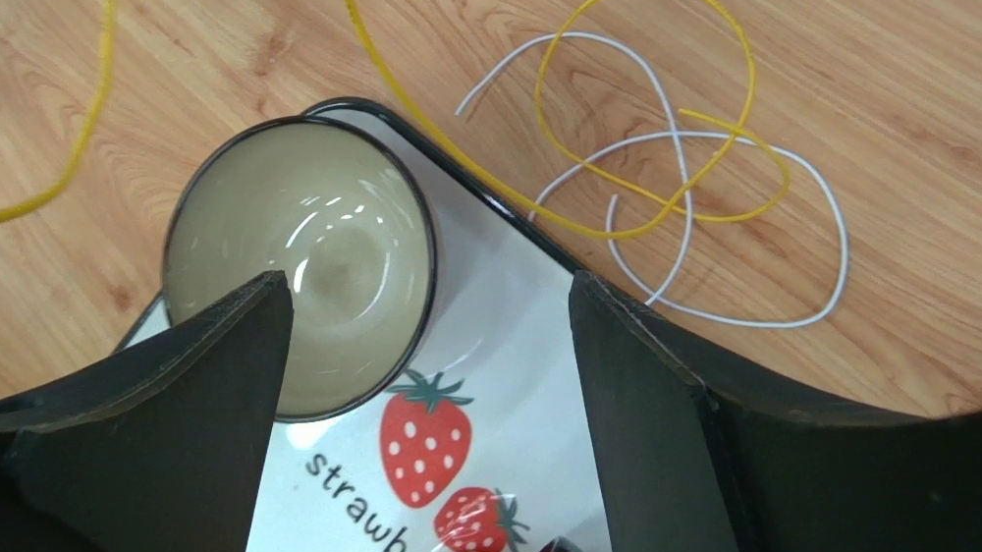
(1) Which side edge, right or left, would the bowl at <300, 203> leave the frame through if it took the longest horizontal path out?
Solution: right
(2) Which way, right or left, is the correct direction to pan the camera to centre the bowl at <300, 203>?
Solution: left
